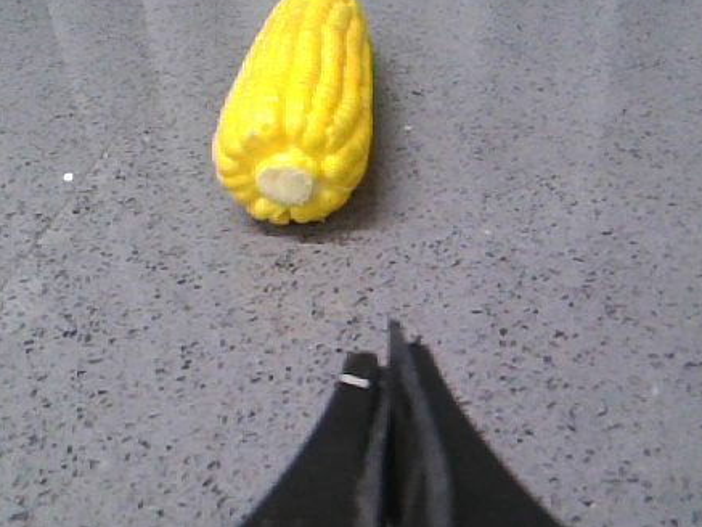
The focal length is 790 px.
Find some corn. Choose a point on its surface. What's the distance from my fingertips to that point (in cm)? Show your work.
Where the fingertips would meet: at (397, 410), depth ~ 11.7 cm
Corn: at (297, 105), depth ~ 24.3 cm
Ahead = object depth - fingertip depth = 24.3 - 11.7 = 12.6 cm
Right of the fingertips ~ -2.7 cm
Down from the fingertips ~ -5.9 cm
Total distance = sqrt(ahead**2 + right**2 + down**2) = sqrt(12.6**2 + (-2.7)**2 + (-5.9)**2) = 14.2 cm
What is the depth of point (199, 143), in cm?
31.8
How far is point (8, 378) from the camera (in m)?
0.208
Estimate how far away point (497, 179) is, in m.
0.286
